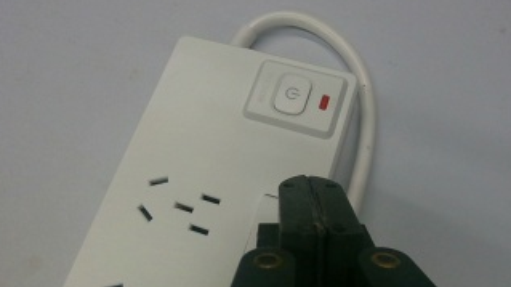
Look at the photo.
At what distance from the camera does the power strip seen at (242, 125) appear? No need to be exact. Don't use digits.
one hundred forty-five millimetres
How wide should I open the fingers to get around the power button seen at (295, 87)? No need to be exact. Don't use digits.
thirteen millimetres
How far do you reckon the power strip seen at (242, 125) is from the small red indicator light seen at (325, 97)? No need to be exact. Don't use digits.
thirty-six millimetres
